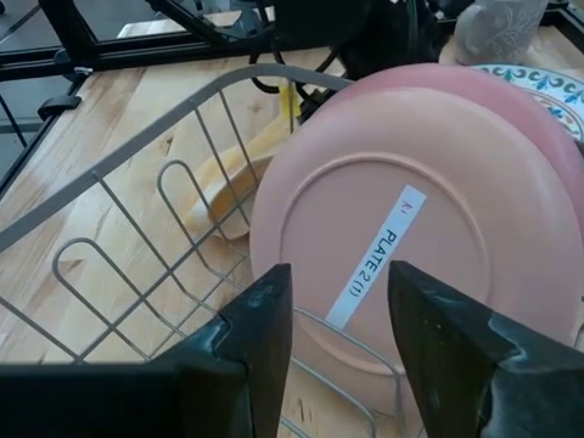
In the real scene, point (191, 164) and point (39, 94) are separated by 15.2 inches, point to point.
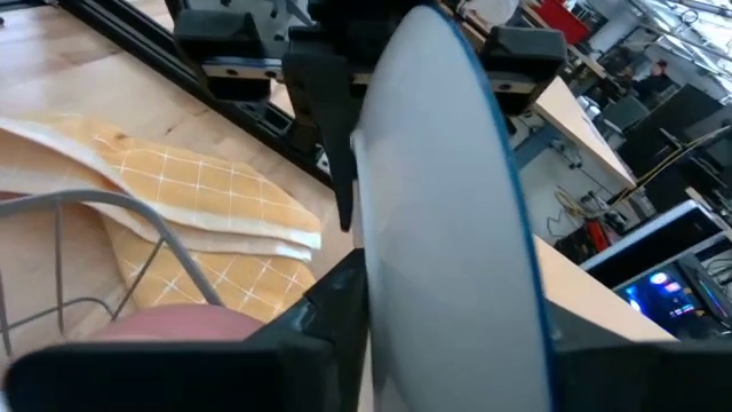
In the real scene, point (678, 74) and point (582, 240) are separated by 106.3 inches, point to point.
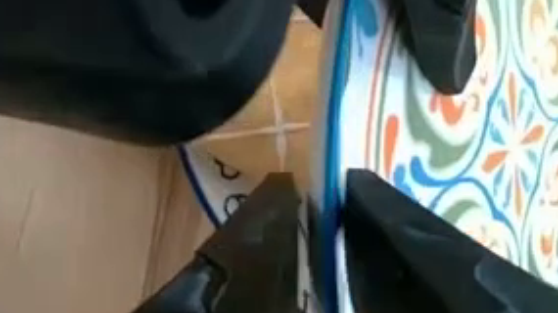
In the real scene, point (517, 310) and point (519, 83) are separated by 4.9 inches, point to point.
